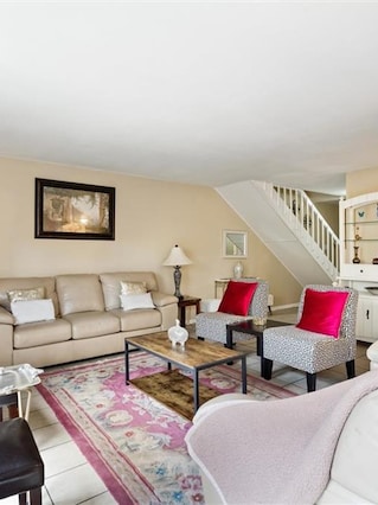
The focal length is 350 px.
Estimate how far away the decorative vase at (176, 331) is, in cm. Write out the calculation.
Edges: (177, 318), (177, 346)
Physical span ≈ 24.6 cm
Span in the image = 346 − 318 = 28 px
Depth = focal length × physical span / span in the image = 350 × 24.6 / 28 = 307.5 cm
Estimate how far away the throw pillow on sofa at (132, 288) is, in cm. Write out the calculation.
Edges: (120, 287), (147, 288)
Physical span ≈ 36.9 cm
Span in the image = √((147 − 120)² + (288 − 287)²) = 27 px
Depth = focal length × physical span / span in the image = 350 × 36.9 / 27 = 478.3 cm
